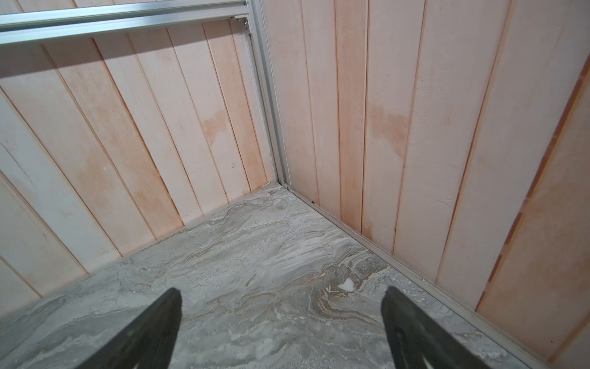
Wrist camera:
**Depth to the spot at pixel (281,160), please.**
The spot at pixel (281,160) is at a depth of 554 mm.

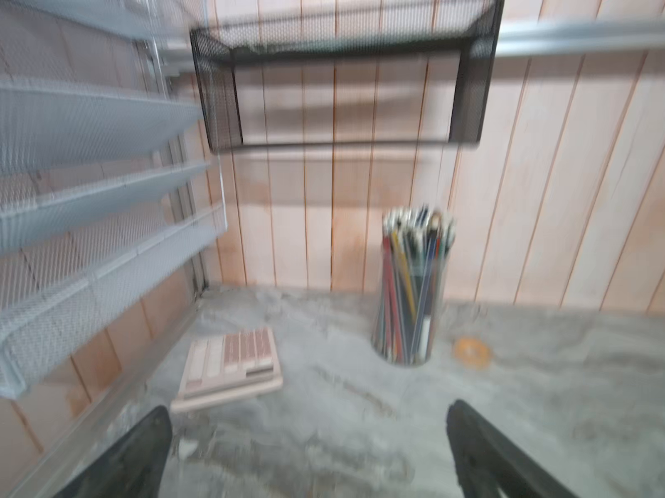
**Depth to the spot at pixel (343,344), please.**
The spot at pixel (343,344) is at a depth of 396 mm.

